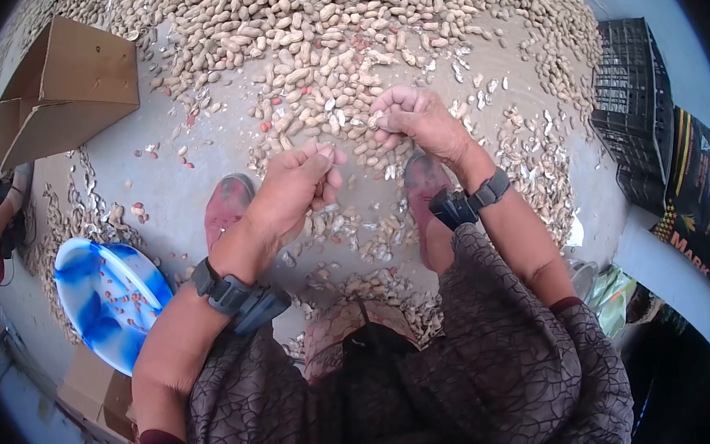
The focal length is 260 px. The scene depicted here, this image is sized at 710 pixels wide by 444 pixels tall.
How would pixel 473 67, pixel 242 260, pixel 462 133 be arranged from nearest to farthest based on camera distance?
pixel 242 260
pixel 462 133
pixel 473 67

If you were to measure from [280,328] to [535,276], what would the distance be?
0.517m

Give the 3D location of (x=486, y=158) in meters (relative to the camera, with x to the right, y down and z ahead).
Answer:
(0.150, -0.071, 0.258)

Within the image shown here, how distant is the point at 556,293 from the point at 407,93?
29.0 cm

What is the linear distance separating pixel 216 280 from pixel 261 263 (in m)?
0.045

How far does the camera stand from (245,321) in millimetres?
231

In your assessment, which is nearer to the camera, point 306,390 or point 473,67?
point 306,390

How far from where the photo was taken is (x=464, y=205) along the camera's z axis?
281mm

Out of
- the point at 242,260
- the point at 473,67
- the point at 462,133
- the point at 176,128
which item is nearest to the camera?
the point at 242,260

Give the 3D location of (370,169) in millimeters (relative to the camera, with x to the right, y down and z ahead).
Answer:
(26, -91, 441)

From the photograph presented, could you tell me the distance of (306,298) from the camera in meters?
0.511

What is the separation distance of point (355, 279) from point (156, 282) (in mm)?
415

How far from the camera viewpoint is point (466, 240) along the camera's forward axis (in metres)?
0.249

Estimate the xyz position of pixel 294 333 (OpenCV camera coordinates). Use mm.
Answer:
(-138, 257, 542)

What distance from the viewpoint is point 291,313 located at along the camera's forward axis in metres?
0.522

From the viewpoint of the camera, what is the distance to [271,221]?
0.211 m

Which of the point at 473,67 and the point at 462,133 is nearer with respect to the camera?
the point at 462,133

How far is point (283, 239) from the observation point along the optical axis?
0.760 ft

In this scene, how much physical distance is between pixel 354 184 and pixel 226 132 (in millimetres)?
244

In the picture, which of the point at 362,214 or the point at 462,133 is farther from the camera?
the point at 362,214

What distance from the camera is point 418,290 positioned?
56.1 centimetres

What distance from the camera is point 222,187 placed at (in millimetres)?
379

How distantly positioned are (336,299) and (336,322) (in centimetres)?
6.0
